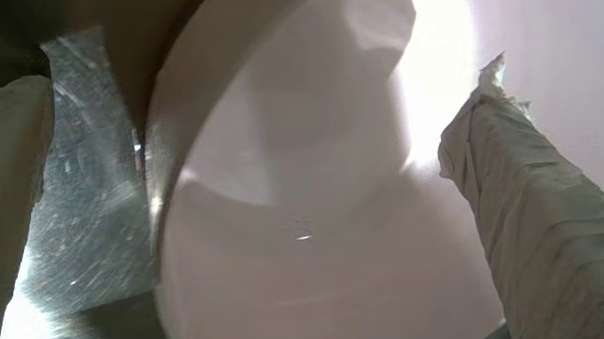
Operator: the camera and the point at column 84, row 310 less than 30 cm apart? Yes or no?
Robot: Yes
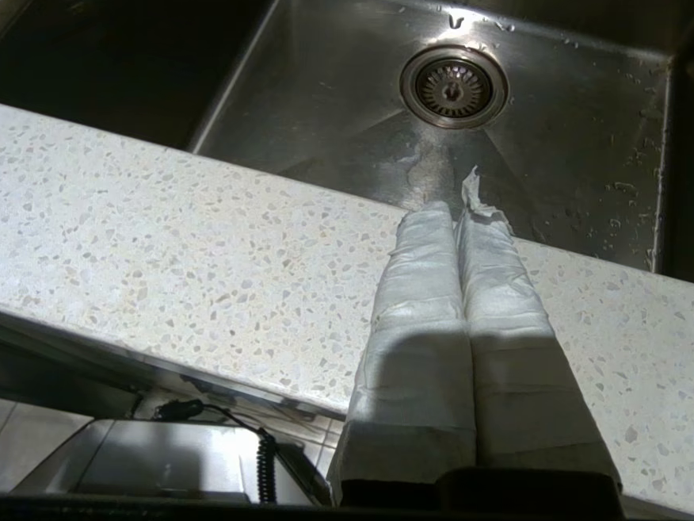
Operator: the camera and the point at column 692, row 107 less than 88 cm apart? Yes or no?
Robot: Yes
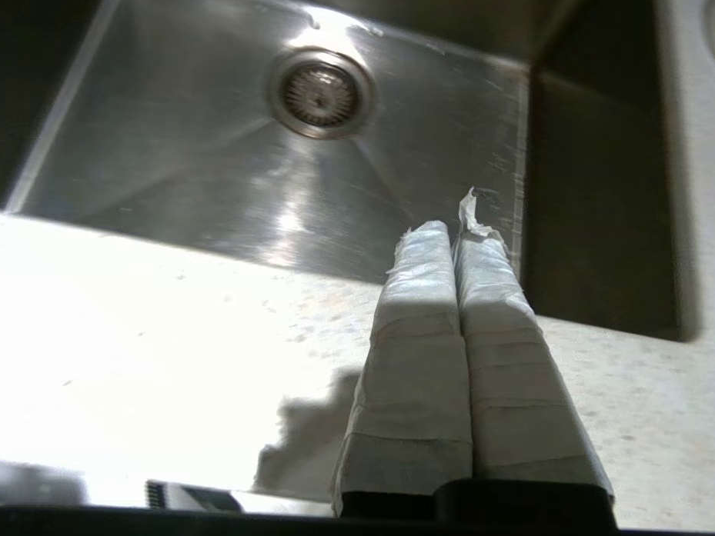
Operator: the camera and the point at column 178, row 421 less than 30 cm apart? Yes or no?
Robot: Yes
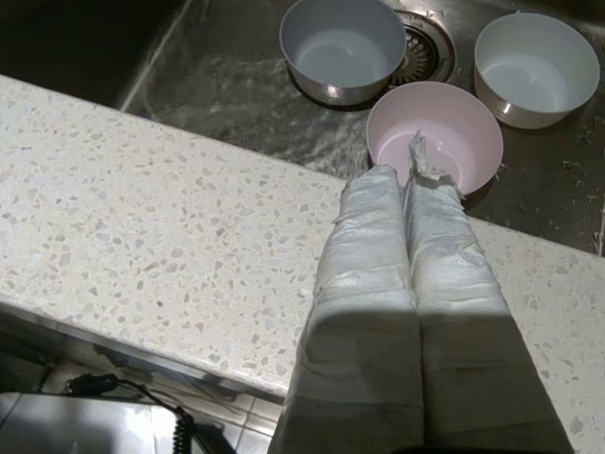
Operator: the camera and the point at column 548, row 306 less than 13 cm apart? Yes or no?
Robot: No
